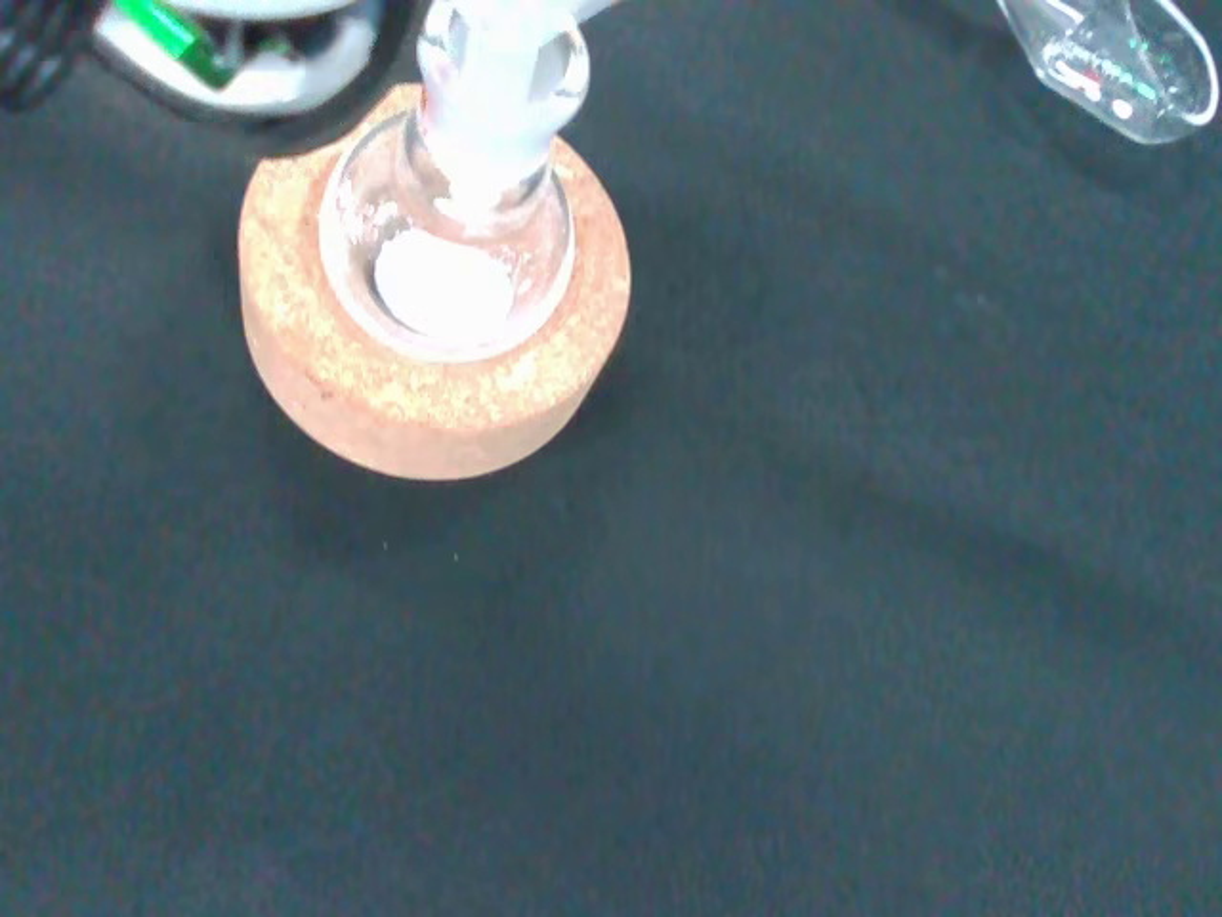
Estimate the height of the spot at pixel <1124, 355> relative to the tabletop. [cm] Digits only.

0.0

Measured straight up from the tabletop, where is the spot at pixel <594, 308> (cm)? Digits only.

2.9

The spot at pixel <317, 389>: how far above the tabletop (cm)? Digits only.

2.5

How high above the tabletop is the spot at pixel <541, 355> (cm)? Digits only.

2.9

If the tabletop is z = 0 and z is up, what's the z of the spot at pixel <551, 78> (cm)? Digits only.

8.7

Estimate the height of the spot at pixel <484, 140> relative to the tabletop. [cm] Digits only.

7.6

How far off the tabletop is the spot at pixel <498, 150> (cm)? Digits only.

7.4

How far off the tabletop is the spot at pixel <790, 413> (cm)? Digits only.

0.0

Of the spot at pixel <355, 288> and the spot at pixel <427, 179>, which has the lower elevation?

spot at pixel <355, 288>

